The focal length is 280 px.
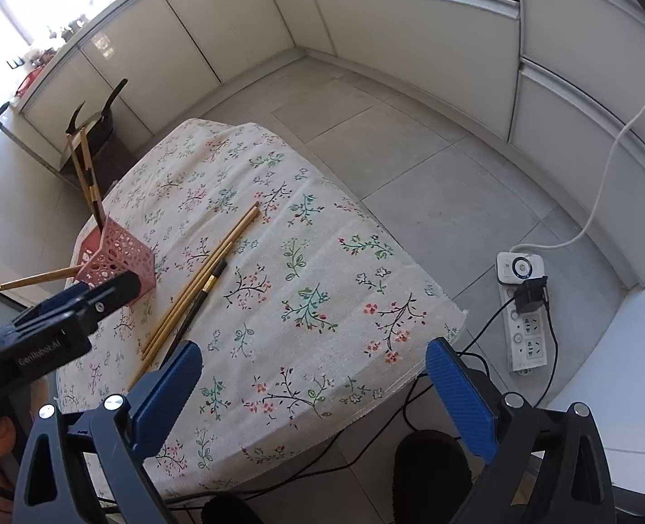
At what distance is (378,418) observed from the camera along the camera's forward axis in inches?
16.16

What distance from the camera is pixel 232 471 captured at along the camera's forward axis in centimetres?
19.6

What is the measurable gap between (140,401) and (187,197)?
391 millimetres

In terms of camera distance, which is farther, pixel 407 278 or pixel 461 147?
pixel 461 147

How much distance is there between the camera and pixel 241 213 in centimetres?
33.2

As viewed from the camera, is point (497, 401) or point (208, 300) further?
point (208, 300)

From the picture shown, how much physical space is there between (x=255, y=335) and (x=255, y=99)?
3.688 feet

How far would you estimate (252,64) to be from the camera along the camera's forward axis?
1045 mm

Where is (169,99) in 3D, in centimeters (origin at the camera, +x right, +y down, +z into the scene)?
(-68.9, -74.4, 96.7)

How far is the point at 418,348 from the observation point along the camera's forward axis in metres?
0.205

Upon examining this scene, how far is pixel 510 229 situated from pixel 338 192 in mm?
403

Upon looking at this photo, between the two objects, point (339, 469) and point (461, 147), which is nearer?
point (339, 469)

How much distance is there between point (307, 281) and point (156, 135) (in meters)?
1.283

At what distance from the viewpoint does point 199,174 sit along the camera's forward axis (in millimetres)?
412

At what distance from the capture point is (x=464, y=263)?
483 mm

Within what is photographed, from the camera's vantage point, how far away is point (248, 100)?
3.455ft

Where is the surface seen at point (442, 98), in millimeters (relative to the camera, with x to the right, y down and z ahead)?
(308, -415, 575)
